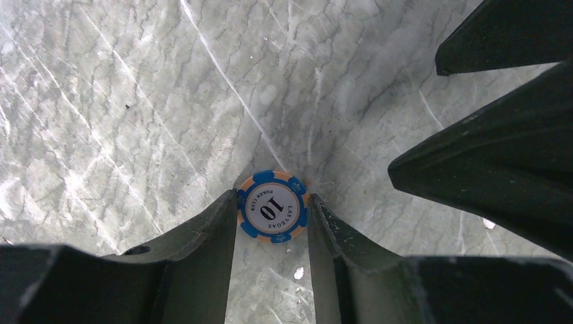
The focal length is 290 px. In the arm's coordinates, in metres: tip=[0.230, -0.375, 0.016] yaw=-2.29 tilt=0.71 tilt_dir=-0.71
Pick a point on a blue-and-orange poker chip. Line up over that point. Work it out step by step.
Blue-and-orange poker chip: at (271, 210)
Spot straight below the gripper: (273, 197)
Offset right in the picture ≈ 0.000 m
Offset up in the picture ≈ -0.007 m
Picture right, in the arm's axes = (cos(yaw), sin(yaw)) = (cos(-2.29), sin(-2.29)) = (-0.659, -0.752)
Picture up, in the arm's axes = (-sin(yaw), cos(yaw)) = (0.752, -0.659)
Move = offset right * picture right + offset up * picture up = 0.000 * (-0.659, -0.752) + (-0.007) * (0.752, -0.659) = (-0.005, 0.005) m
New position = tip + move = (0.230, -0.375) + (-0.005, 0.005) = (0.225, -0.370) m
Length of the move = sqrt((-0.005)^2 + 0.005^2) = 0.007 m
Already lined up (within 0.02 m)? 0.007 < 0.02, so yes
